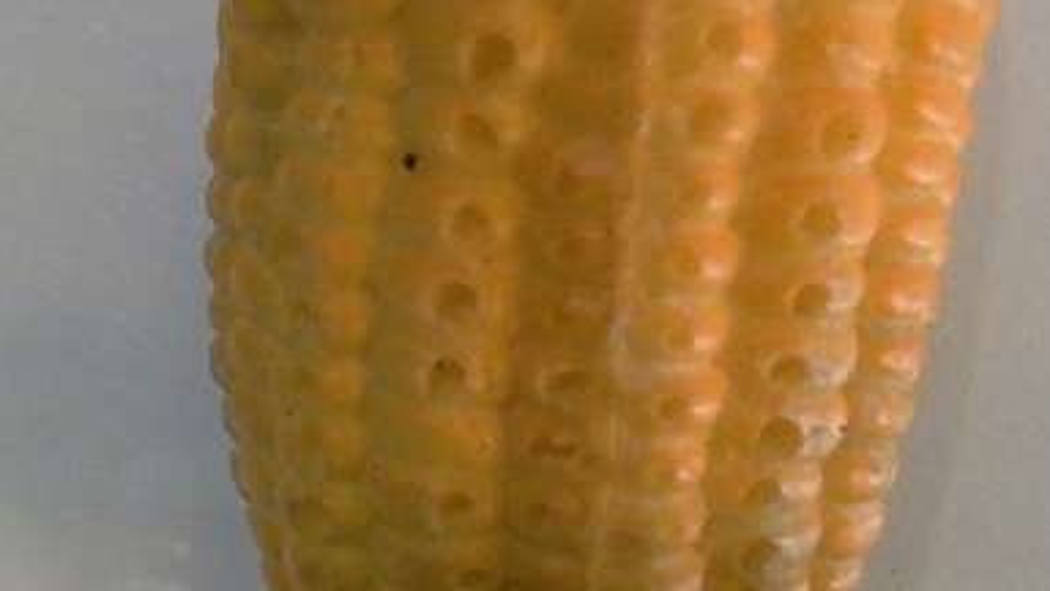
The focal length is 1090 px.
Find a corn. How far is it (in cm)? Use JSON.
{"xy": [594, 277], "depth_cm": 5.8}
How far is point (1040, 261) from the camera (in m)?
0.107
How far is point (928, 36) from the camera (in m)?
0.061
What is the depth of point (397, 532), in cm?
6.2
